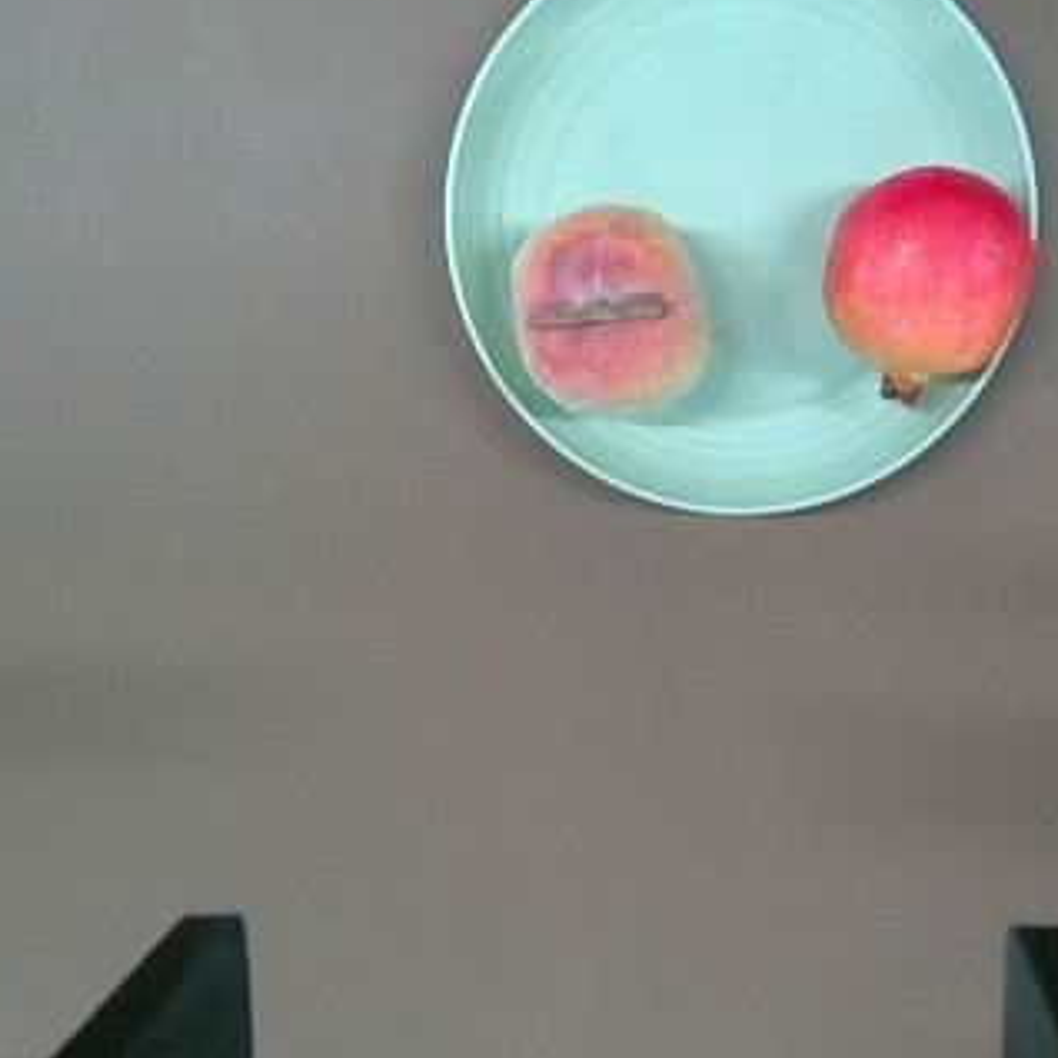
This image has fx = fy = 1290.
Query: If the red pomegranate-like fruit located at (933, 277) rolls and bumps the peach, does the peach get pushed left or right as the camera sees it?
Result: Left.
Query: If a cloth were dragged sideways across the view toward the right, which would be the final one it met, the red pomegranate-like fruit located at (933, 277) or the peach?
Result: The red pomegranate-like fruit.
